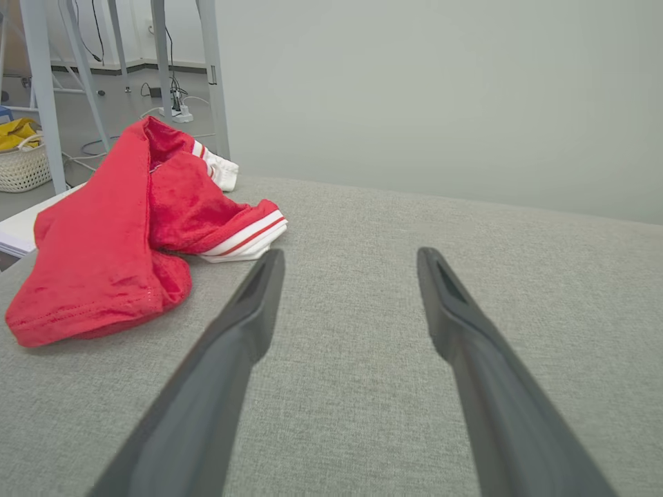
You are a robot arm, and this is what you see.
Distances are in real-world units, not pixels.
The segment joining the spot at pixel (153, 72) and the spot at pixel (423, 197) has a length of 128.2 in.
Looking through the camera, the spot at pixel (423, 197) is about 18.2 in away.
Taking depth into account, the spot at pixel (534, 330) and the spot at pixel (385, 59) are 20.0 in apart.
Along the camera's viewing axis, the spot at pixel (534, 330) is 10.2 in out.
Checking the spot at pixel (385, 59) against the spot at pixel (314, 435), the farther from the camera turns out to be the spot at pixel (385, 59).
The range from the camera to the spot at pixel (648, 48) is 19.4 in.
